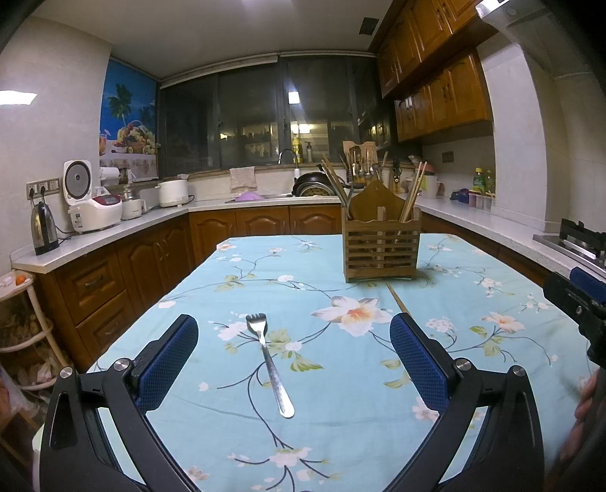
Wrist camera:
(1) Determine whether pixel 195,92 or pixel 410,267 is closer to the camera.
Solution: pixel 410,267
(2) How far away from the viewer does pixel 250,396 sit? Give it in cm.
Solution: 19
(3) Range to pixel 268,176? Give it in cm.
Solution: 193
(4) Say whether pixel 339,224 is located less than 300 cm from the camera that shot this.
Solution: Yes.
(5) Please report the distance between the lens and pixel 304,341. Give it in cm.
Solution: 27
(6) how far pixel 304,341 from pixel 388,175
Give it in cm.
Solution: 183
(7) Check whether the distance from the camera to pixel 388,175 is below 100 cm.
Solution: No.
(8) Distance between pixel 250,396 and pixel 195,92 please
Give it in cm.
Solution: 263
